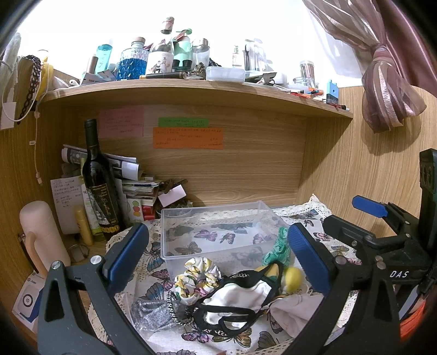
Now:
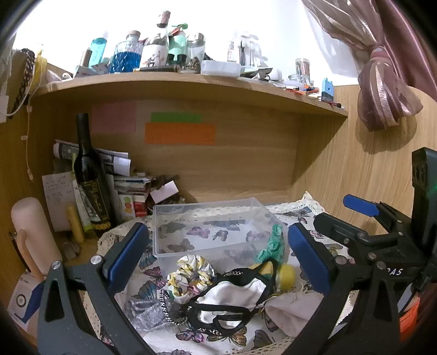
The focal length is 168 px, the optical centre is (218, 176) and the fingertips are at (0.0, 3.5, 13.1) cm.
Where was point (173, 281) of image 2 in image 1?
[180, 283]
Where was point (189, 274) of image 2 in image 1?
[196, 276]
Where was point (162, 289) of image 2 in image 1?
[170, 291]
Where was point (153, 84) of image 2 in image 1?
[160, 90]
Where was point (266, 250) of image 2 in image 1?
[272, 253]
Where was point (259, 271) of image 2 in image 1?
[265, 273]
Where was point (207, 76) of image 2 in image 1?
[213, 82]
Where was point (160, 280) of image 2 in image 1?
[168, 281]
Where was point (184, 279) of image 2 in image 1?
[191, 281]
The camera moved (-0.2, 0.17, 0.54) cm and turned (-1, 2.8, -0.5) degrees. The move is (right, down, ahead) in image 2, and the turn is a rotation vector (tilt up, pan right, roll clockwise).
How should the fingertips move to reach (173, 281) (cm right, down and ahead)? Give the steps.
Same point in image 1: (180, 283)
Lens distortion: too large to triangulate
Depth ≈ 19.2 cm
Right of the camera ≈ -6.1 cm
Down from the camera ≈ 14.3 cm
Offset = (right, down, depth) - fingertips = (-6.1, 14.3, 19.2) - (0.0, 3.5, 13.1) = (-6.1, 10.8, 6.1) cm
Between the fingers? no
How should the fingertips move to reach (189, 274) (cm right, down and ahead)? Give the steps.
Same point in image 1: (196, 276)
Lens distortion: too large to triangulate
Depth ≈ 21.4 cm
Right of the camera ≈ -4.2 cm
Down from the camera ≈ 14.4 cm
Offset = (right, down, depth) - fingertips = (-4.2, 14.4, 21.4) - (0.0, 3.5, 13.1) = (-4.2, 10.9, 8.3) cm
Between the fingers? no
